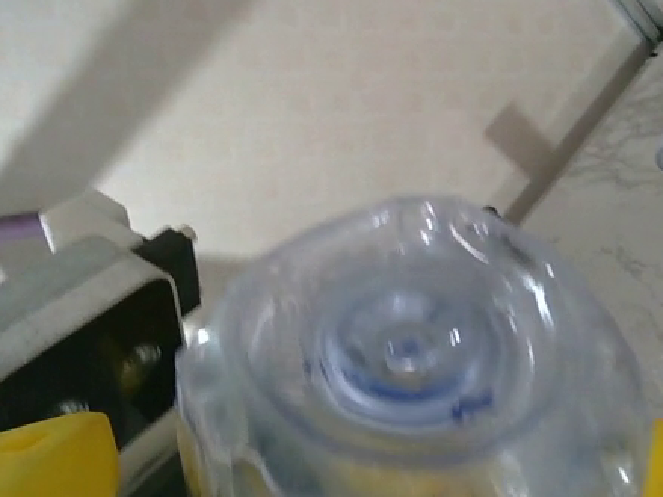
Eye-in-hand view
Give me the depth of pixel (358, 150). Roughly 72.3 cm from the viewpoint.
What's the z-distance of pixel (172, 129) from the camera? 65.4 cm from the camera.
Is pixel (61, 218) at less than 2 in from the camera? no
